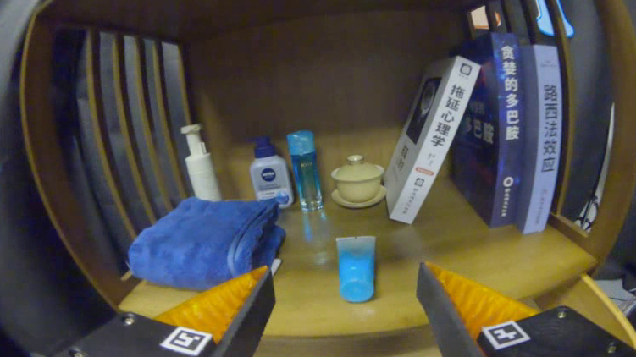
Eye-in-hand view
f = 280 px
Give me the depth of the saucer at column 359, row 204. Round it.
16 inches
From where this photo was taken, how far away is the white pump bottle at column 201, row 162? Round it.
16 inches
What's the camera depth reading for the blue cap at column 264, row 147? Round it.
17 inches
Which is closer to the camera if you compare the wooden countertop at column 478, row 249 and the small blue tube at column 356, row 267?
the small blue tube
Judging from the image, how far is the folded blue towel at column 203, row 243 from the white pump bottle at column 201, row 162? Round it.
7 inches
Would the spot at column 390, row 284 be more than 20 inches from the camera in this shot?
no
